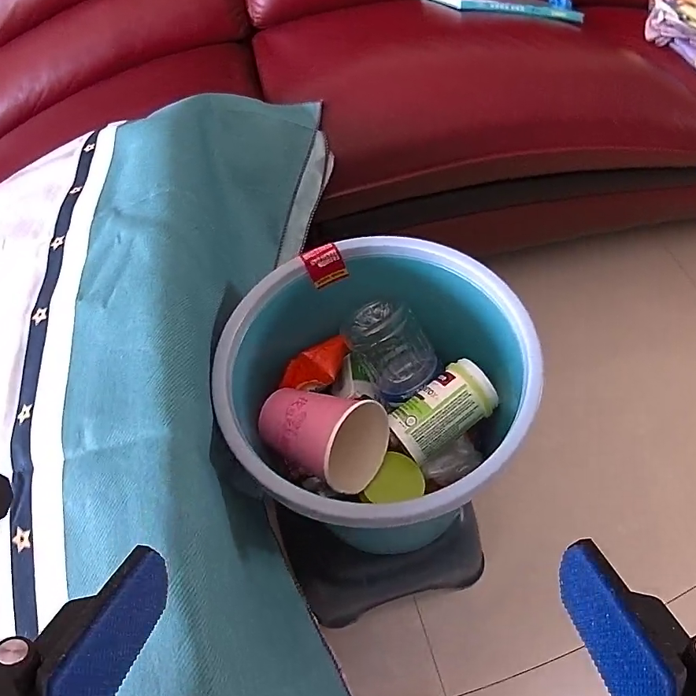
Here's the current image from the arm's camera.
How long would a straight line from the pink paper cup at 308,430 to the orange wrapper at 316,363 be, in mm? 108 mm.
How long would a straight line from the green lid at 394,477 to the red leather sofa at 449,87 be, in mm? 512 mm.
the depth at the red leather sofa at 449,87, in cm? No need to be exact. 53 cm.
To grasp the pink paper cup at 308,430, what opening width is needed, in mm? 60 mm.
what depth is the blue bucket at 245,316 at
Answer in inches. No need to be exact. 14 in.
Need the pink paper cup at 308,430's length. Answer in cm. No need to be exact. 10 cm.
